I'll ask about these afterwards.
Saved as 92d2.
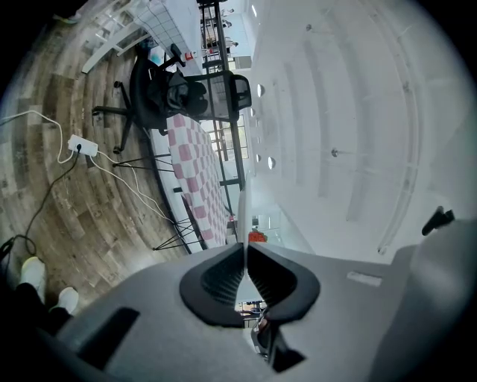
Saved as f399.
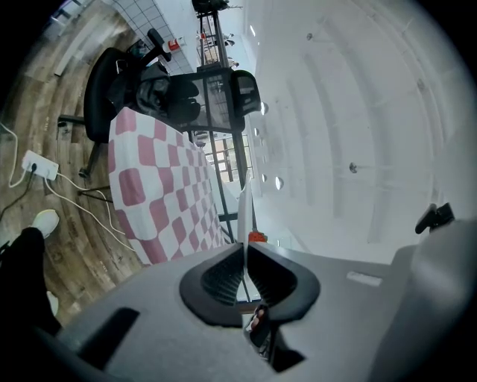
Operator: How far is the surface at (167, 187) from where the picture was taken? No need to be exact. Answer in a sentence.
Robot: Relative to the camera, the surface at (167, 187) sits at a depth of 14 in.
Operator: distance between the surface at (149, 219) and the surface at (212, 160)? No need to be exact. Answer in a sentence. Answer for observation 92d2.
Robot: The surface at (149, 219) and the surface at (212, 160) sit about 40 in from each other.
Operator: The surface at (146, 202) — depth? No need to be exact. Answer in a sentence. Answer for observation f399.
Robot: The distance from the camera to the surface at (146, 202) comes out to 10 in.
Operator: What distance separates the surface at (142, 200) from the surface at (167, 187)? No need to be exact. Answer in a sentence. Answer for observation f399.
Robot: The distance of the surface at (142, 200) from the surface at (167, 187) is about 5 in.
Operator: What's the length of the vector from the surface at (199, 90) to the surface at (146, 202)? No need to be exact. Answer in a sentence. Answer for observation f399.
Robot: Measured in 3D, the distance from the surface at (199, 90) to the surface at (146, 202) is 33 in.
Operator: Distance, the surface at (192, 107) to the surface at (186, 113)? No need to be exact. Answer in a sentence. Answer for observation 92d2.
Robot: The real-world distance between the surface at (192, 107) and the surface at (186, 113) is approximately 3 in.
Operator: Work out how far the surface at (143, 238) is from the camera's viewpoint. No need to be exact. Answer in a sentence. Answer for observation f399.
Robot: The surface at (143, 238) is at a depth of 10 in.
